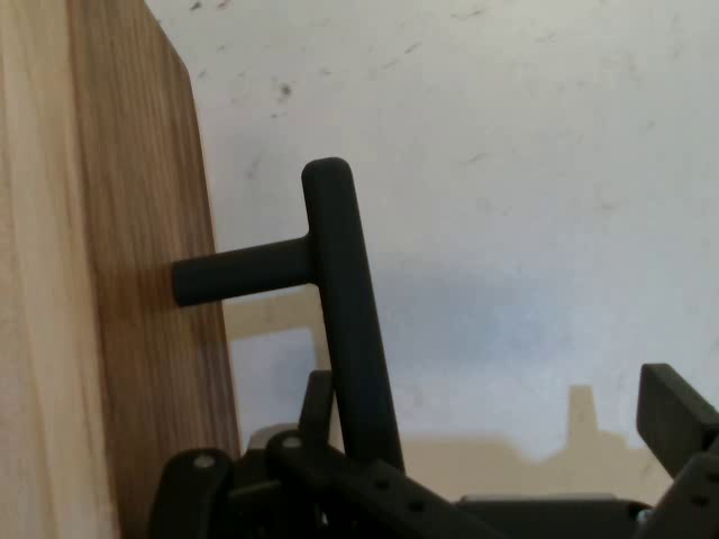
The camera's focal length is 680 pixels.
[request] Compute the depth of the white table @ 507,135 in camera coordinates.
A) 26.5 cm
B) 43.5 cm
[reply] A
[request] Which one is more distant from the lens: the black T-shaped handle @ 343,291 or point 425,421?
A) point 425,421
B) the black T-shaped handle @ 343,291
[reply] A
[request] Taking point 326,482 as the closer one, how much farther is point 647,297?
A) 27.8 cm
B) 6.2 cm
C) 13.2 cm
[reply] C
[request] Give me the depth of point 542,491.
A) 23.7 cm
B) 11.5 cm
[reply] A
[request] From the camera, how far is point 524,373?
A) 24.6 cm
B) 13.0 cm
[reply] A
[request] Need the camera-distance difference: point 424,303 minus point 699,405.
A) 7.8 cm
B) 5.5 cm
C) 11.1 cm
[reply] C
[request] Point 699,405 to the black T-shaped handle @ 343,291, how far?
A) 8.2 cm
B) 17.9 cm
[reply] A
